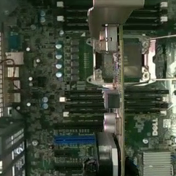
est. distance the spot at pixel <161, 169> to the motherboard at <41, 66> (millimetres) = 236
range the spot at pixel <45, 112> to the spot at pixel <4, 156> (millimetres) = 109
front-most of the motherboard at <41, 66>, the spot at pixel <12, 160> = spot at pixel <12, 160>
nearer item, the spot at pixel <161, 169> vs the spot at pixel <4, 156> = spot at pixel <4, 156>
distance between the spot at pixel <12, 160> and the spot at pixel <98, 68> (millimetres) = 171
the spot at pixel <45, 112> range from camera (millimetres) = 378
